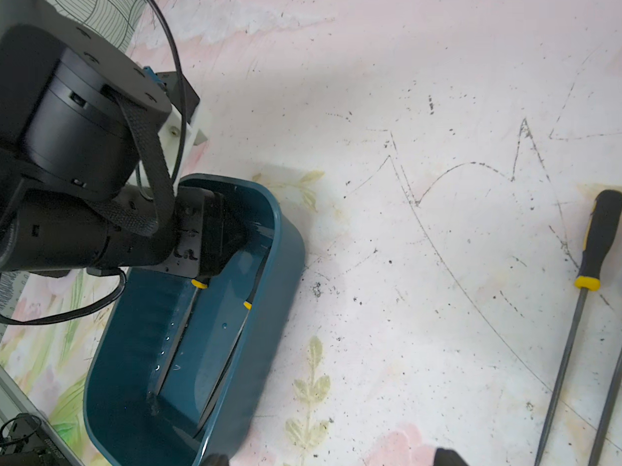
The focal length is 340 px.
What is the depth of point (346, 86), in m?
0.354
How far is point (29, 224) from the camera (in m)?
0.171
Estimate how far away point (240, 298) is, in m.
0.343
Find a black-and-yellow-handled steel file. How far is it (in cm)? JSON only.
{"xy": [609, 201], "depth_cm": 21.3}
